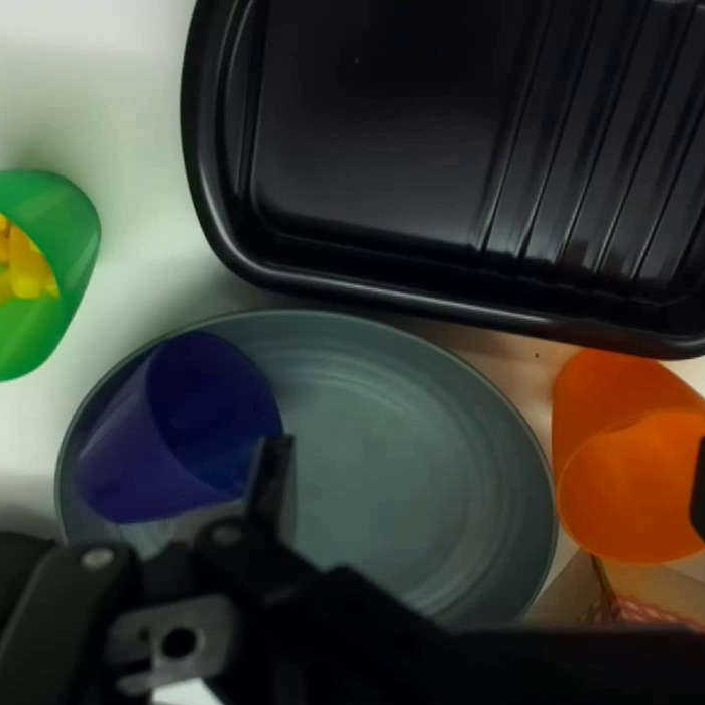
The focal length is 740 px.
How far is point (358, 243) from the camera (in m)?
0.334
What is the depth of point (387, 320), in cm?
35.4
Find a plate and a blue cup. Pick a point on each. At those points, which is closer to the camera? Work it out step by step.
Plate: pixel (424, 480), depth ≈ 39.1 cm
Blue cup: pixel (164, 457), depth ≈ 29.6 cm
Compare the depths: 29.6 < 39.1
Closer to the camera: blue cup
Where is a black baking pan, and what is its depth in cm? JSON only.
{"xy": [554, 169], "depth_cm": 31.1}
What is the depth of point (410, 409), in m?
0.370
